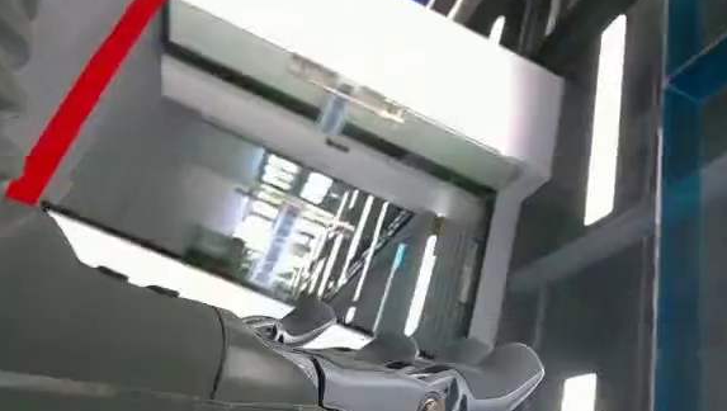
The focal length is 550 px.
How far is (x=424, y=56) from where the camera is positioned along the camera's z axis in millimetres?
3807

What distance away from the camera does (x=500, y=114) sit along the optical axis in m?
3.764

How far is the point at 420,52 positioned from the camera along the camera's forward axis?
12.509ft

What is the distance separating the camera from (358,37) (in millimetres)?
3707

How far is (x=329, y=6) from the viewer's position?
3.743 metres

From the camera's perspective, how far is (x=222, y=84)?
4081 mm

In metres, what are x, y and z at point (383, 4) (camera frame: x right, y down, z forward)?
(0.151, -1.442, 3.917)

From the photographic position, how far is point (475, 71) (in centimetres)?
388.1

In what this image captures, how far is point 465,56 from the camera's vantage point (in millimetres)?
3924

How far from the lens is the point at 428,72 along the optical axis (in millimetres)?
3753
